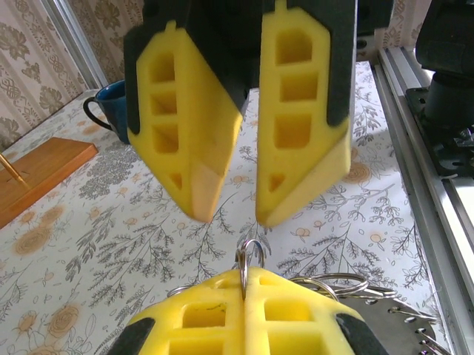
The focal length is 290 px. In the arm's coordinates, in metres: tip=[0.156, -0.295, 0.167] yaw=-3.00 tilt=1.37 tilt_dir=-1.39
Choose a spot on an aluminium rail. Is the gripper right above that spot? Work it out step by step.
Aluminium rail: at (423, 149)
Where the gripper would land: below the picture
Offset right in the picture ≈ 0.192 m
Offset up in the picture ≈ 0.241 m
Picture right, in the arm's axes = (cos(yaw), sin(yaw)) = (cos(-3.00), sin(-3.00)) = (-0.990, -0.141)
Picture up, in the arm's axes = (-sin(yaw), cos(yaw)) = (0.141, -0.990)
Move = offset right · picture right + offset up · picture up = 0.192 · (-0.990, -0.141) + 0.241 · (0.141, -0.990) = (-0.156, -0.266) m
New position = tip + move = (0.156, -0.295) + (-0.156, -0.266) = (0.000, -0.561) m
Distance to move = √((-0.156)² + (-0.266)²) = 0.308 m
Lined up (within 0.02 m)? 0.308 ≥ 0.02, so no
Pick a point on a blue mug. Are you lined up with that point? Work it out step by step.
Blue mug: at (112, 111)
Where the gripper would land: below the picture
Offset right in the picture ≈ -0.221 m
Offset up in the picture ≈ 0.366 m
Picture right, in the arm's axes = (cos(yaw), sin(yaw)) = (cos(-3.00), sin(-3.00)) = (-0.990, -0.141)
Picture up, in the arm's axes = (-sin(yaw), cos(yaw)) = (0.141, -0.990)
Move = offset right · picture right + offset up · picture up = -0.221 · (-0.990, -0.141) + 0.366 · (0.141, -0.990) = (0.270, -0.331) m
New position = tip + move = (0.156, -0.295) + (0.270, -0.331) = (0.426, -0.626) m
Distance to move = √(0.270² + (-0.331)²) = 0.427 m
Lined up (within 0.02 m)? 0.427 ≥ 0.02, so no
